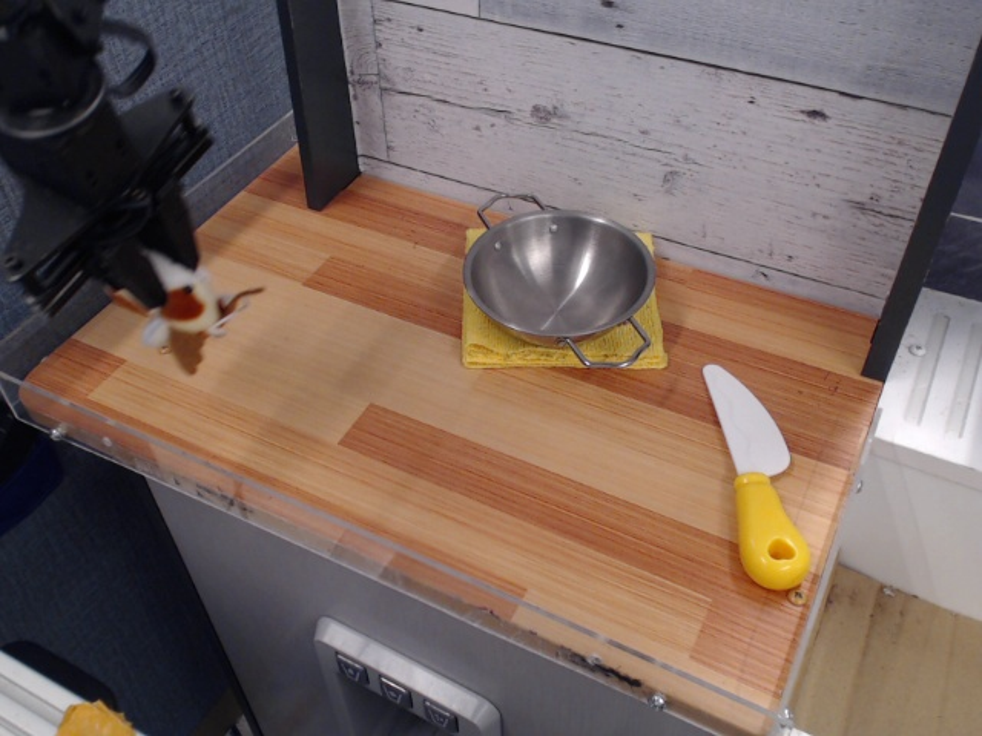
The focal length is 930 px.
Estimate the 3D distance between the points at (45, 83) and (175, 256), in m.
0.12
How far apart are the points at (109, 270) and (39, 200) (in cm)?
3.5
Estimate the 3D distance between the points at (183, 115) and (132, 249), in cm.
5.7
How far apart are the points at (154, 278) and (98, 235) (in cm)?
3.3
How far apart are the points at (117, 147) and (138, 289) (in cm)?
6.3
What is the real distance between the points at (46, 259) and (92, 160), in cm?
4.0
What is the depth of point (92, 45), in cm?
30.5
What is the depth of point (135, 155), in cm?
35.1
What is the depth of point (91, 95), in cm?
31.2
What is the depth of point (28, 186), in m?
0.35
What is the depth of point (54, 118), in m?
0.31
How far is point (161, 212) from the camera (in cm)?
37.5
